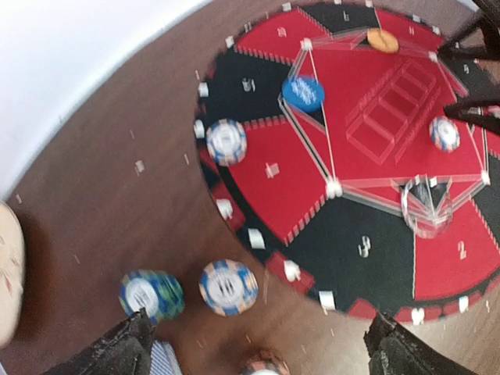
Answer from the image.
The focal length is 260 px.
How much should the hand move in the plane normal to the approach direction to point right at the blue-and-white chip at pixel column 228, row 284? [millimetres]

In the gripper's own frame, pointing the fingers straight at the blue-and-white chip at pixel column 228, row 284 calls for a shift of 24 millimetres left and 53 millimetres down.

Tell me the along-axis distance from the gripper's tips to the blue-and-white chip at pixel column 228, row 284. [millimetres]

82 millimetres forward.

